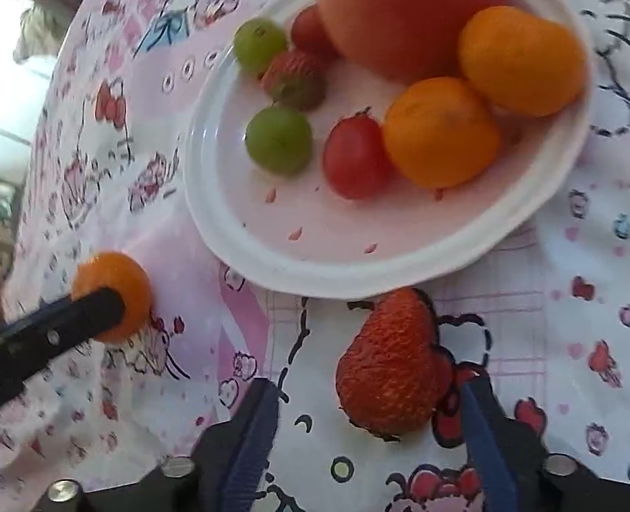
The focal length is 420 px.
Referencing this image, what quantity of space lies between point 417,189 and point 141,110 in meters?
0.219

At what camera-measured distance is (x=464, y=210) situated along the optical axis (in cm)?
14.6

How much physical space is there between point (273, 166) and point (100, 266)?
0.095 m

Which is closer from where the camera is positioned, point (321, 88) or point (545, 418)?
point (545, 418)

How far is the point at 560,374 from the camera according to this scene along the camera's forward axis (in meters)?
0.112

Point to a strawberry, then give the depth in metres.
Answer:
[295, 79], 0.189 metres

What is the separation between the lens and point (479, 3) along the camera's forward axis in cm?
12.5

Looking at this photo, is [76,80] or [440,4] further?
[76,80]

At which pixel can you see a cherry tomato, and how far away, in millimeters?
(355,157), 162 millimeters

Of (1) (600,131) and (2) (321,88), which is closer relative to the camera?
(1) (600,131)

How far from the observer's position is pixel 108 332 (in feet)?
0.577

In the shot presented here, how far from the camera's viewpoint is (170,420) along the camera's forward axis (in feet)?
0.618

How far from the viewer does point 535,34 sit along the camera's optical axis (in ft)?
0.344

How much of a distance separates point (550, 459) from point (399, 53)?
0.144m

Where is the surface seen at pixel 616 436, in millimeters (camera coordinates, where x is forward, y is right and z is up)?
(93, 91, -55)

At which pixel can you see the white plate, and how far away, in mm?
(318,251), 170 mm

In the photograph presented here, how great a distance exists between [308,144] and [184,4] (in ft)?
0.664

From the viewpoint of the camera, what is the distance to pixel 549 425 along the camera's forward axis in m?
0.107

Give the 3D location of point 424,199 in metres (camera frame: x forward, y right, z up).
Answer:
(0.162, 0.043, 0.023)

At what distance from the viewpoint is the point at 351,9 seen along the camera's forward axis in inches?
5.44
